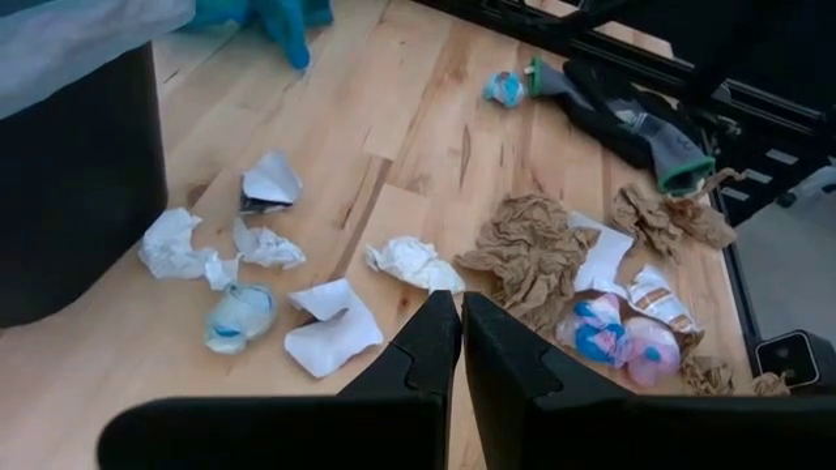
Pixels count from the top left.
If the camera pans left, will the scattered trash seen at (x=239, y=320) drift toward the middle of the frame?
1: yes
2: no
1
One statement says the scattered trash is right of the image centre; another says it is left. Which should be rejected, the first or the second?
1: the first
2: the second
1
